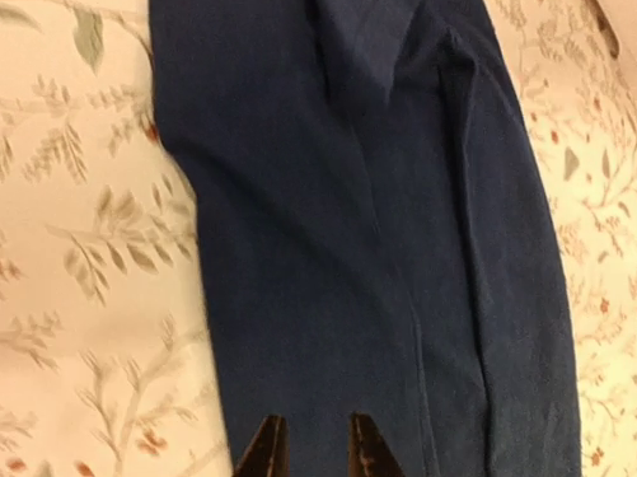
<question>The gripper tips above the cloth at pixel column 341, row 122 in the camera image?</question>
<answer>No.</answer>
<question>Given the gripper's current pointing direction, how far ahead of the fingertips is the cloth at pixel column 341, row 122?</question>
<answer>Approximately 14.7 centimeters.</answer>
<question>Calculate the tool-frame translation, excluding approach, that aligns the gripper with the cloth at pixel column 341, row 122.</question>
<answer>Right 1.1 centimeters, then up 3.6 centimeters.</answer>
